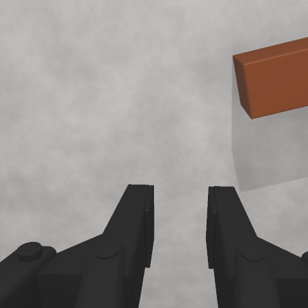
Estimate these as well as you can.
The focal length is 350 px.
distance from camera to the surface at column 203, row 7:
30 centimeters.
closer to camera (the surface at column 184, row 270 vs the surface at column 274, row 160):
The surface at column 274, row 160.
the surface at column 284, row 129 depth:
35 centimeters.
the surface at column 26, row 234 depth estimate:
41 centimeters.
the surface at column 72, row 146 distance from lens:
36 centimeters.
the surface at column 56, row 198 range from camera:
39 centimeters.
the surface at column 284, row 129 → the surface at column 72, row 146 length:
22 centimeters.
